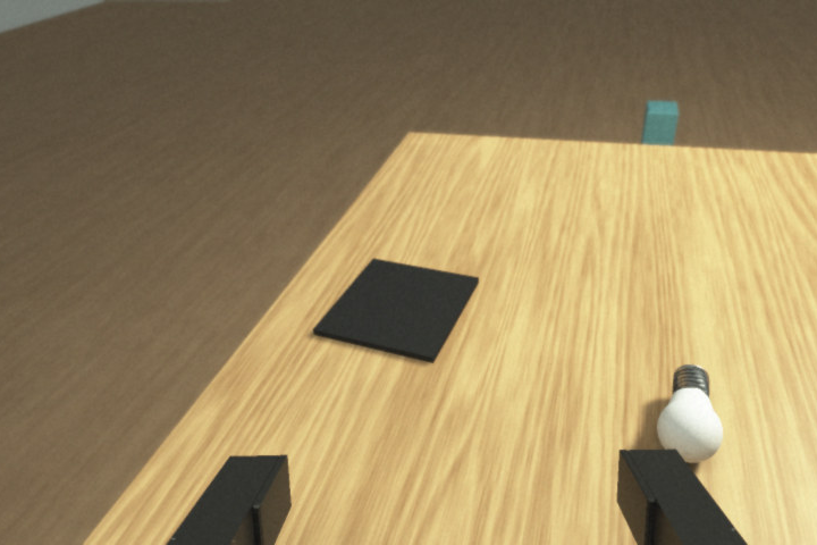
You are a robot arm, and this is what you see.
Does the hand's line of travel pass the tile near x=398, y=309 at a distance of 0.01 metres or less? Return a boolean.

False

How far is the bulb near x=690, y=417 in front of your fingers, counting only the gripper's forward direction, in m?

0.045 metres

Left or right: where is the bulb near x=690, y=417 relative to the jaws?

Right

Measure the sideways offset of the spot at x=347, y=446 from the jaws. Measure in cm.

4.2 centimetres left

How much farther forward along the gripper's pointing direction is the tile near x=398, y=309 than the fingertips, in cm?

13.7 centimetres

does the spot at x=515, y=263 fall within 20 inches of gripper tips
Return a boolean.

True

